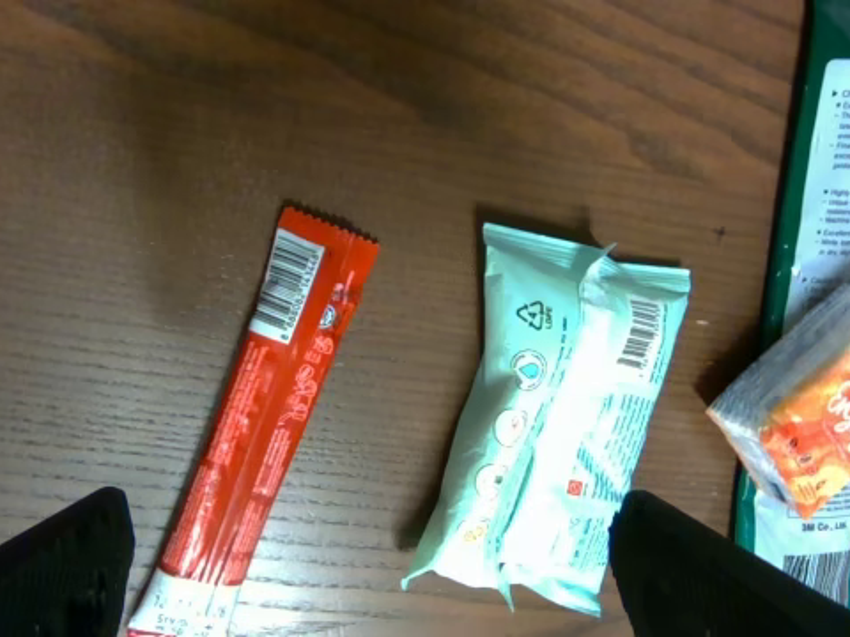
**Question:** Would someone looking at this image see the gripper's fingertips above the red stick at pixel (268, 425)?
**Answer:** no

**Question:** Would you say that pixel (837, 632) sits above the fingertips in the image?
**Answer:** no

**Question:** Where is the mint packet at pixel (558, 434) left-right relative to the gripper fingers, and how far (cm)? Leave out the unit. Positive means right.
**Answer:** 6.5

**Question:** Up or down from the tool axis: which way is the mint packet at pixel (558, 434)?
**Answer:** down

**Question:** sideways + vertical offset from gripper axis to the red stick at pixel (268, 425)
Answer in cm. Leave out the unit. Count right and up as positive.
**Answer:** [-3.1, -4.0]

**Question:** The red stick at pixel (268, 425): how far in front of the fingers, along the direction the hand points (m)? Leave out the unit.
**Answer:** 0.081

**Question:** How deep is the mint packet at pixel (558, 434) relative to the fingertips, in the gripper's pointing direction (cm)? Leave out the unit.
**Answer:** 8.5

